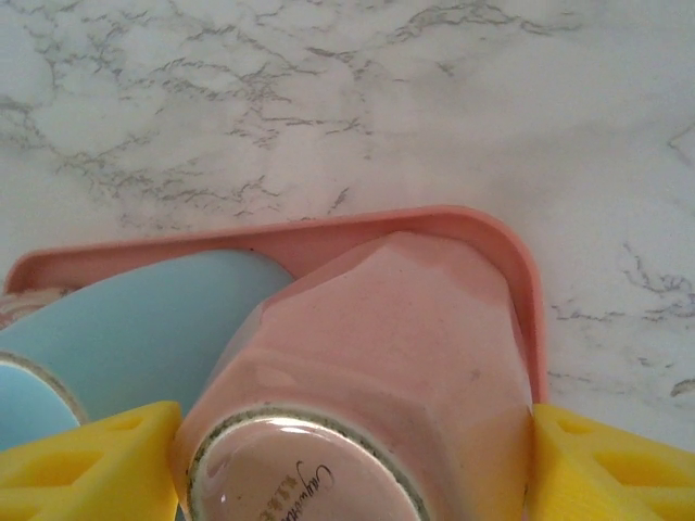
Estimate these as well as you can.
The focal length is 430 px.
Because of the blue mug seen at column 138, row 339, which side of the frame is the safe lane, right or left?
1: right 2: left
1
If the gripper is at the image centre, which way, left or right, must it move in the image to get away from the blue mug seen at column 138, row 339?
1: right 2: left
1
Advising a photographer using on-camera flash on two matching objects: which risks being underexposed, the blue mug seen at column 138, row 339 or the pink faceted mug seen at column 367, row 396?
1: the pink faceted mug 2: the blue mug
2
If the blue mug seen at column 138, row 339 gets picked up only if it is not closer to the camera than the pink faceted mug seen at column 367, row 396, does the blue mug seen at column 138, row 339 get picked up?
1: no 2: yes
2
